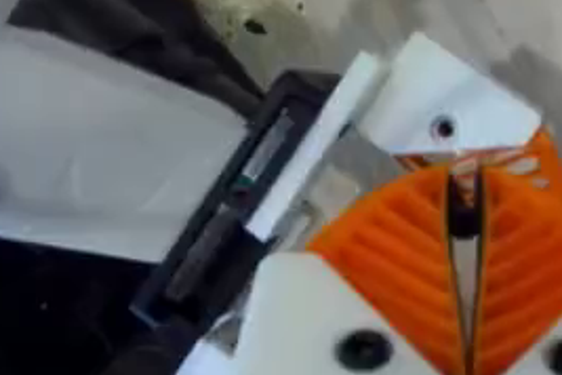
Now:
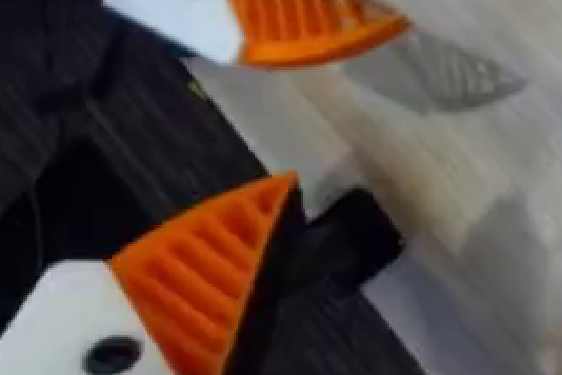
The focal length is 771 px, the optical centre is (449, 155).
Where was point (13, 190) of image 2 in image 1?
out of view
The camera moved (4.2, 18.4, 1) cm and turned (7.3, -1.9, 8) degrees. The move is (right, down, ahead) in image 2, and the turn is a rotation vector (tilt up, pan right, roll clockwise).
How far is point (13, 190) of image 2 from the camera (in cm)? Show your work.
Match in image 1: out of view, so can't triangulate
Estimated depth ≈ 151.5 cm
